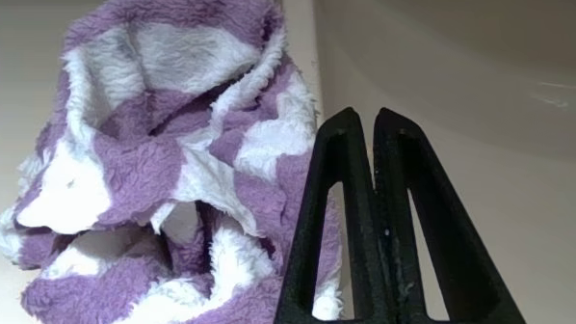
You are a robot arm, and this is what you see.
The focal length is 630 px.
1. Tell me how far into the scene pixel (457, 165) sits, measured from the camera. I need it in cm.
Along the camera's viewing axis, pixel (457, 165) is 37 cm out.
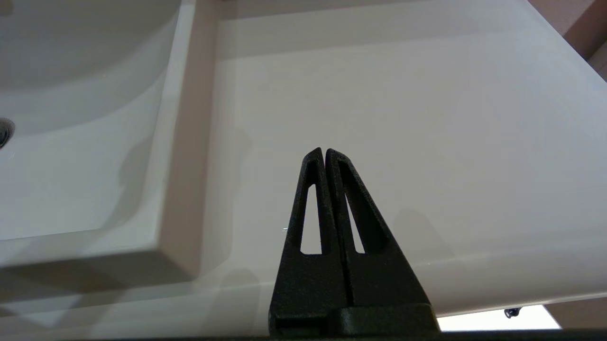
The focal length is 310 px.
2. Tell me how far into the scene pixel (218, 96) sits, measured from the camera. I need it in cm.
Along the camera's viewing axis, pixel (218, 96) is 30 cm out.
